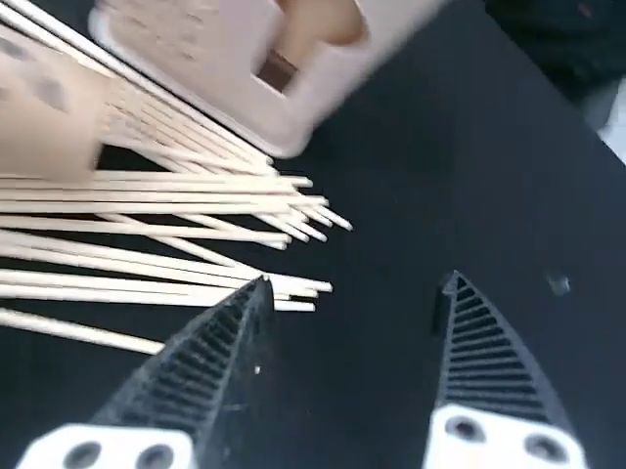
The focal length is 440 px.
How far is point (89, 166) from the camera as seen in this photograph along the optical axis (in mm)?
213

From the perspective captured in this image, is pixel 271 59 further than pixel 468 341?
Yes

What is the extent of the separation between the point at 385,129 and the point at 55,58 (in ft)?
0.718

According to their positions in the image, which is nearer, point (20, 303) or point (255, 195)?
point (20, 303)

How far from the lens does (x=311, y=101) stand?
0.233 m

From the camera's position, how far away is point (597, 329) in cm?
36.7

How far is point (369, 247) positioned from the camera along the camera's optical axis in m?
0.301

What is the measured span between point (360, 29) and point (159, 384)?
0.158 meters

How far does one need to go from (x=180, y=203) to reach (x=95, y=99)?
7.1 cm

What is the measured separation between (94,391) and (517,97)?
0.400 meters

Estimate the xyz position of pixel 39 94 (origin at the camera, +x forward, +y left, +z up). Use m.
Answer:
(0.181, 0.109, 0.055)

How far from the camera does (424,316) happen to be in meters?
0.305

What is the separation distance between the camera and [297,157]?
0.296m

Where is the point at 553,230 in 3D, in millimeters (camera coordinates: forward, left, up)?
(378, -208, -1)

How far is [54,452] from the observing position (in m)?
0.074

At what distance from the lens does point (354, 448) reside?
26.2cm

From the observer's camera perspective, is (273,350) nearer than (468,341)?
No
